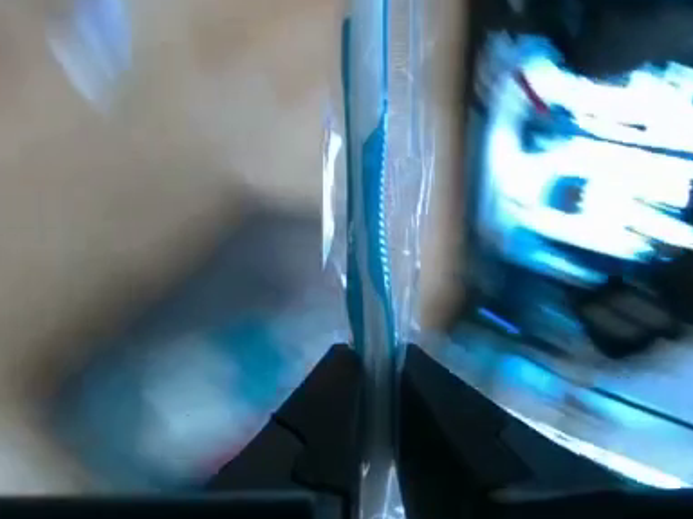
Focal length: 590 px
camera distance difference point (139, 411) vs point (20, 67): 6.6 cm
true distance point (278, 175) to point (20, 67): 17.2 cm
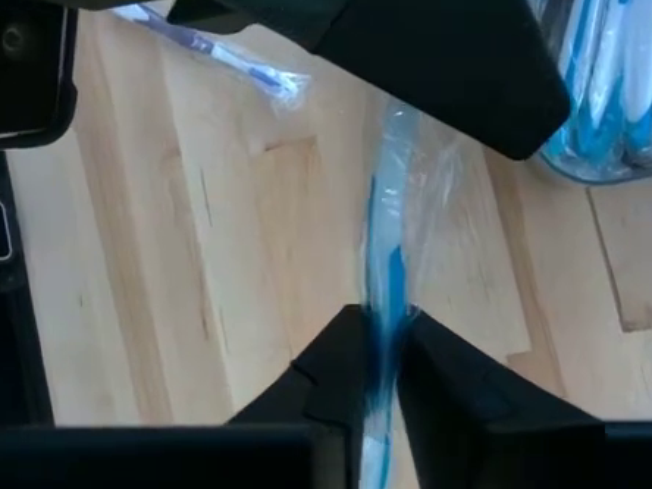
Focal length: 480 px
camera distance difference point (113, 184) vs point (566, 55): 12.1 cm
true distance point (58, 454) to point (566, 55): 23.0 cm
